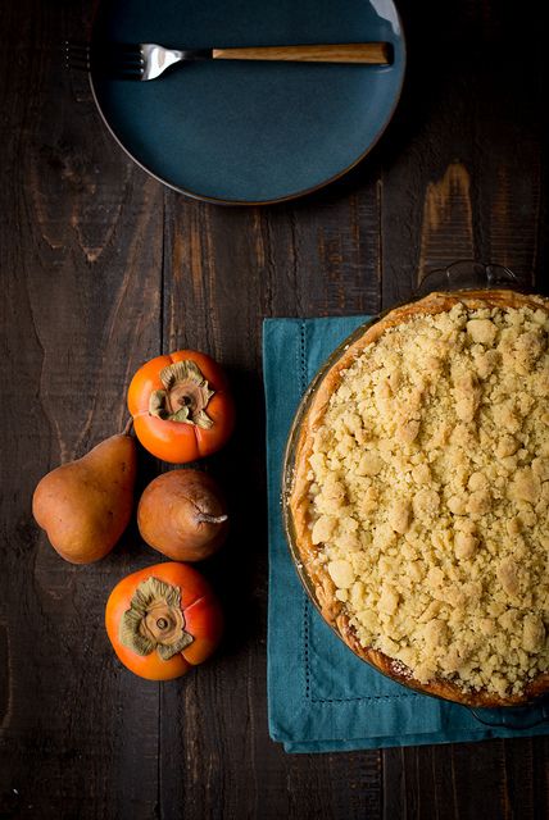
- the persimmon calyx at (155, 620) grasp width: 4.8 cm.
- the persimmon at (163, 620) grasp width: 7.0 cm.
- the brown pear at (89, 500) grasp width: 5.7 cm.
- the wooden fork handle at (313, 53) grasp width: 1.0 cm.
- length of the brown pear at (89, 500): 8.2 cm.
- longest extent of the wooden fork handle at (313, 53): 11.4 cm.
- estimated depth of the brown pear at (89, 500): 72.7 cm.
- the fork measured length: 20.5 cm.
